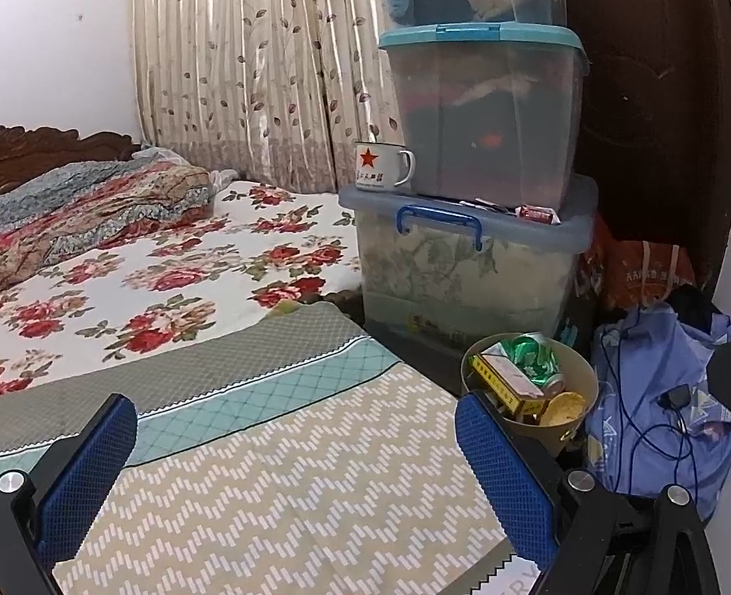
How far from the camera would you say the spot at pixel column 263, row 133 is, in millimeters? 1635 mm.
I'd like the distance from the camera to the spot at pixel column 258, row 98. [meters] 1.552 m.
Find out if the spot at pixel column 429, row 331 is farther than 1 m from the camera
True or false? False.
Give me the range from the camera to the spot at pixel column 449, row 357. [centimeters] 75.9 cm.
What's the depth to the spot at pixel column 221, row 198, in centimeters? 159.6 cm.
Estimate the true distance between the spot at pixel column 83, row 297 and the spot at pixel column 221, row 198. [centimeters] 83.6 cm.
